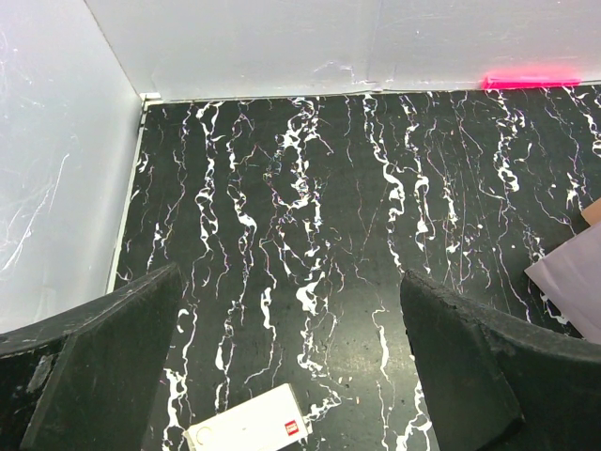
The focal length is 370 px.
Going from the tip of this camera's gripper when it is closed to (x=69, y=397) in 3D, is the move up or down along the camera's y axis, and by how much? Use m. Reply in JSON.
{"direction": "down", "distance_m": 0.017}

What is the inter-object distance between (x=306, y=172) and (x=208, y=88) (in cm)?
23.5

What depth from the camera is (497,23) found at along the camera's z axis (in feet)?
1.770

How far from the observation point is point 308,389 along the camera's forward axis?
424 mm

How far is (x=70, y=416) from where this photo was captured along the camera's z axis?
0.077 m

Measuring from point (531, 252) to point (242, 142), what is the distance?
0.444m

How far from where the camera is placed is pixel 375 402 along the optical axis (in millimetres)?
416

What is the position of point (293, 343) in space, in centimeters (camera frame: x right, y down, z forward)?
(0.0, 14.0, 44.8)

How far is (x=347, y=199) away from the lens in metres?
0.533

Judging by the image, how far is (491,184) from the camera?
0.535 m

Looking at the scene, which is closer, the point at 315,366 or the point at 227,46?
the point at 315,366

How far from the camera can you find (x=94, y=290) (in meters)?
0.479

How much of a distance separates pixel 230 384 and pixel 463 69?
59.8cm

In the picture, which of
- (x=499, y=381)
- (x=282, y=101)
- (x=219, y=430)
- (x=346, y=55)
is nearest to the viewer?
(x=499, y=381)

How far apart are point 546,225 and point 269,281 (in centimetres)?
38.7

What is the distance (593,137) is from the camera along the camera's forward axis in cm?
56.5

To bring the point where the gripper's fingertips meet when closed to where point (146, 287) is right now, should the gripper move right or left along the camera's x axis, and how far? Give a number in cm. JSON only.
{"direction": "left", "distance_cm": 4.4}

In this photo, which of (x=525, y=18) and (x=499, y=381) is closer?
(x=499, y=381)

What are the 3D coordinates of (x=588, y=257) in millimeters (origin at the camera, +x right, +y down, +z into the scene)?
(302, 31, 373)

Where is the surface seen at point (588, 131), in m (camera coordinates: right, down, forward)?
(0.463, -0.152, 0.571)

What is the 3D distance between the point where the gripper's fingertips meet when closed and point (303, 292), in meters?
0.332

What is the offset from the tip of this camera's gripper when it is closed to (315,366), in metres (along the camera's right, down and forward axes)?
(0.027, 0.145, 0.285)

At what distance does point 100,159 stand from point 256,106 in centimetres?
25.7

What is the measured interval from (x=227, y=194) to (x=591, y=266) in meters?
0.446

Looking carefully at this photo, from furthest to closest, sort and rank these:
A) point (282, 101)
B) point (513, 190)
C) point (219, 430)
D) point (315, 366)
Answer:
point (282, 101) > point (513, 190) > point (315, 366) > point (219, 430)

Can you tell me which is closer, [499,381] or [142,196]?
[499,381]

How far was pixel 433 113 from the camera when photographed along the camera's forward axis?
1.961 ft
